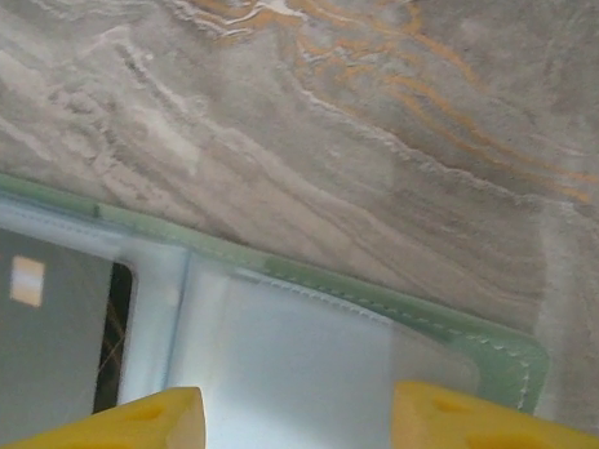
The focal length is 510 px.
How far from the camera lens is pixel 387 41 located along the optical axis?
0.324 feet

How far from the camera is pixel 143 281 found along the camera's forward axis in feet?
0.39

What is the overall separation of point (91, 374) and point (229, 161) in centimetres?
6.2

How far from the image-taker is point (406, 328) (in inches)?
4.11

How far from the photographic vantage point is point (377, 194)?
0.338 feet

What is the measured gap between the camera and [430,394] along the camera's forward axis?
85 mm

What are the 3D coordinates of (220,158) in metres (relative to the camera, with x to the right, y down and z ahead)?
(-0.018, -0.015, 0.112)

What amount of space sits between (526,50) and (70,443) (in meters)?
0.10

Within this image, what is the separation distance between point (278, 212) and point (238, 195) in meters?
0.01

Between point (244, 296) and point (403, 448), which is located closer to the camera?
point (403, 448)

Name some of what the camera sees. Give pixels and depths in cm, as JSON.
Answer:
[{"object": "pale sage-green stitched card holder", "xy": [510, 373], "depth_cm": 10.0}]

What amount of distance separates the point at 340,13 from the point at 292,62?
14mm

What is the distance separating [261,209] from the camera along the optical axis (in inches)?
4.36

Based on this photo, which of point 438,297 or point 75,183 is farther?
point 75,183

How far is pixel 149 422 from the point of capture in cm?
7.6

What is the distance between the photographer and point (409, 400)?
83mm

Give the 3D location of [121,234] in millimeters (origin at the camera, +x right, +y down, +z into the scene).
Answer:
(-42, 2, 118)
